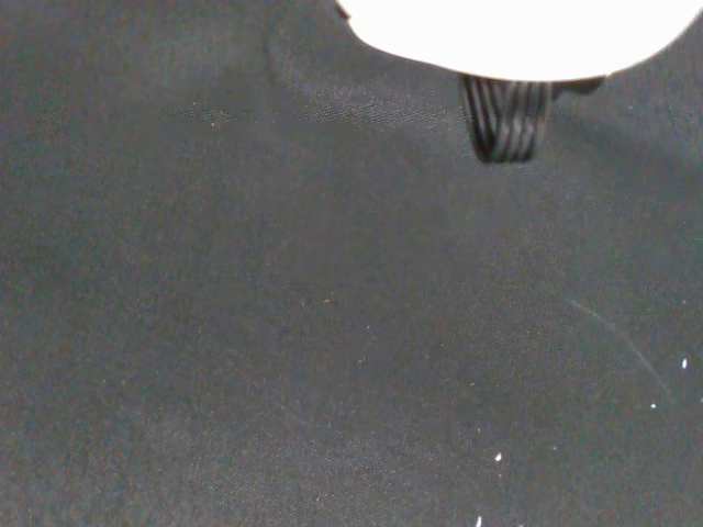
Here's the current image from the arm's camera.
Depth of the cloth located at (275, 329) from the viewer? 7.9 inches.
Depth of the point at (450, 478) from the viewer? 8.2 inches.
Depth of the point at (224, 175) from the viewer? 7.9 inches.
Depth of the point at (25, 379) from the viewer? 7.1 inches.
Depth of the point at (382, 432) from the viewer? 8.0 inches.
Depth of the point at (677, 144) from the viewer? 9.6 inches.
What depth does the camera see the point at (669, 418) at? 9.0 inches.
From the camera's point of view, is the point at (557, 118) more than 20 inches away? No.
